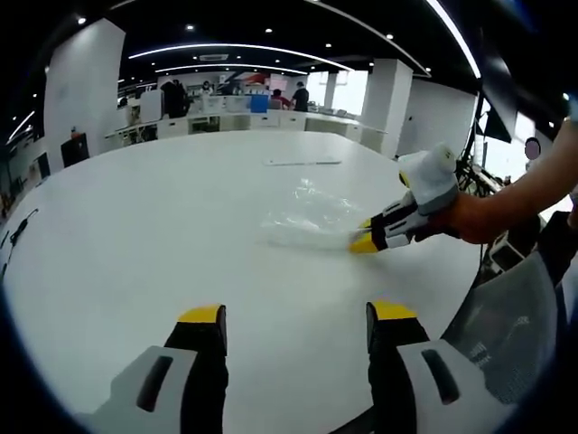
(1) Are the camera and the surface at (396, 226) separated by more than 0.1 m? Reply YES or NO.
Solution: YES
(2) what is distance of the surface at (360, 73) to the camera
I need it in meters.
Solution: 3.97 m
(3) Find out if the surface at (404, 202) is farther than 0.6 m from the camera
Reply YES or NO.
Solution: NO
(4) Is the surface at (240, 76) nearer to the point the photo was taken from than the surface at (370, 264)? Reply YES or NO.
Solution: NO
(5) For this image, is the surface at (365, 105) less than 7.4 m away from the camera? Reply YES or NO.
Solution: YES
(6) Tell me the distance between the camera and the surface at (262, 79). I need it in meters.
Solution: 5.33 m
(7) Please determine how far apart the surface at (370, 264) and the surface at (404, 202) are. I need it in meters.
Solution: 0.11 m
